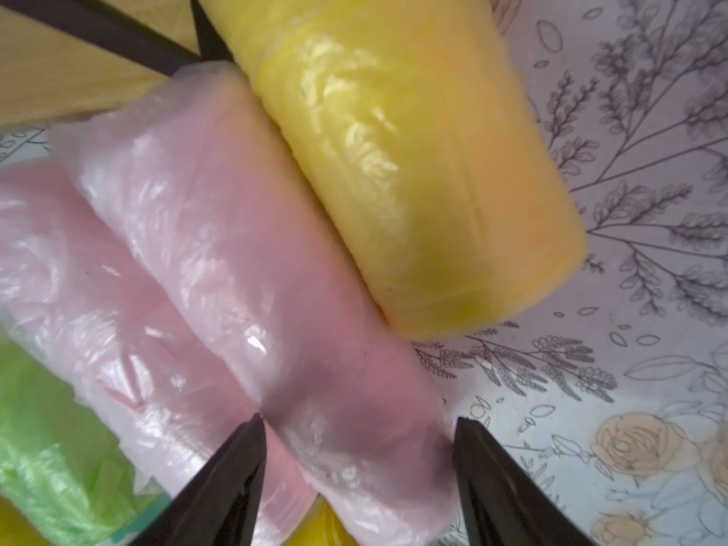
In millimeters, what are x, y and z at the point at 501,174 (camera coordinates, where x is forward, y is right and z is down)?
(69, 31, -21)

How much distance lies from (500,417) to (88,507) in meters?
0.162

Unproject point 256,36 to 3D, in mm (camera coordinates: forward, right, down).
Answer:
(66, -24, -49)

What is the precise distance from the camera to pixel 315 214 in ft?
0.286

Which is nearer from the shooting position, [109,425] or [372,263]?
[372,263]

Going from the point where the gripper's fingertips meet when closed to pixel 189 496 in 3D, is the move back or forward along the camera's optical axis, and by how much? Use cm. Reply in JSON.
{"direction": "back", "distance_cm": 3.2}

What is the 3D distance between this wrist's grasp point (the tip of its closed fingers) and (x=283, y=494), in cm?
4.0

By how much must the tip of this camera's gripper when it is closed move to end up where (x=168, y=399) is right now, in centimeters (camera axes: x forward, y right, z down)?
(0.6, -6.4, -0.9)

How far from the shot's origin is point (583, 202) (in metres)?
0.101

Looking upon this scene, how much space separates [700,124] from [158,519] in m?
0.167

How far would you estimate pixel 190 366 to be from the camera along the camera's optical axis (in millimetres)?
103

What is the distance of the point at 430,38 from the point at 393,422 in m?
0.093

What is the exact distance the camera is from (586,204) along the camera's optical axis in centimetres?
10.1

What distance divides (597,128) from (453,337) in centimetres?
7.9

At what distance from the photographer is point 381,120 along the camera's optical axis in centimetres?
6.6

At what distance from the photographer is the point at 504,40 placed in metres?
0.093

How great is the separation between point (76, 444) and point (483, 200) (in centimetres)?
16.0

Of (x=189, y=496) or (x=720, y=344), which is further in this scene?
(x=720, y=344)

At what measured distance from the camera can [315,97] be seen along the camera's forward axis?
2.66 inches

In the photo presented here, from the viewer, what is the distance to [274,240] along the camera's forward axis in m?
0.083

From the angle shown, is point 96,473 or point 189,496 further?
point 96,473

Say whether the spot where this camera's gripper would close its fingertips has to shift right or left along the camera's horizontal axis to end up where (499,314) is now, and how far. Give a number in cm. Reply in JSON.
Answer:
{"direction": "right", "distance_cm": 3.3}

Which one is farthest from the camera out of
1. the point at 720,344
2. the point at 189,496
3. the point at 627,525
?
the point at 627,525

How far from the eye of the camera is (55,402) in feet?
0.363

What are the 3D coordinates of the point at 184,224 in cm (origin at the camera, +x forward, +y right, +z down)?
(8.1, -4.8, -1.2)

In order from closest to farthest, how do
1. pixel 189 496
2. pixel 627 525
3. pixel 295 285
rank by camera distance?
1. pixel 189 496
2. pixel 295 285
3. pixel 627 525
